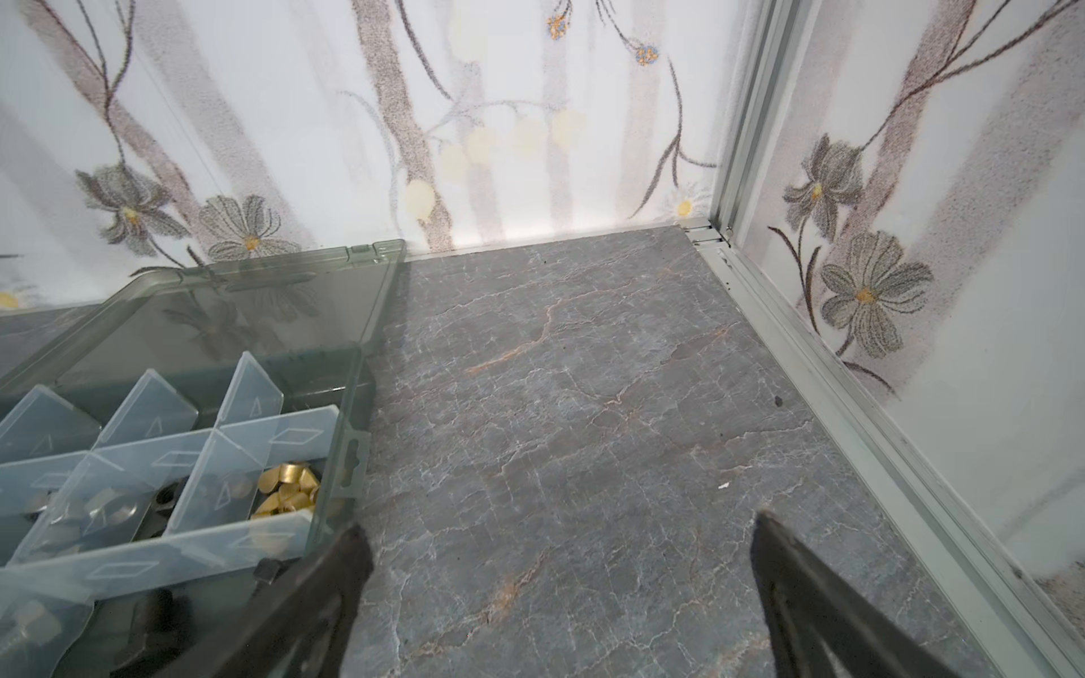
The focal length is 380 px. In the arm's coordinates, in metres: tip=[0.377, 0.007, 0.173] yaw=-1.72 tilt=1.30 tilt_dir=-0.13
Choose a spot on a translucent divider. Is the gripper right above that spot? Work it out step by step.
Translucent divider: pixel (152, 413)
Where the gripper would land: (579, 673)
Error right in the image ~ -0.306 m
Error up in the image ~ 0.130 m
Image right, in the arm's axes = (cos(yaw), sin(yaw)) = (cos(-1.72), sin(-1.72)) = (-0.149, -0.989)
Image up, in the arm's axes = (-sin(yaw), cos(yaw)) = (0.989, -0.149)
Move = error right * image right + error up * image up = -0.306 * (-0.149, -0.989) + 0.130 * (0.989, -0.149) = (0.174, 0.283) m
New position = tip + move = (0.377, 0.007) + (0.174, 0.283) = (0.551, 0.290) m
Distance to move = sqrt(0.174**2 + 0.283**2) = 0.332 m
Lined up (within 0.02 m)? 0.332 >= 0.02, so no
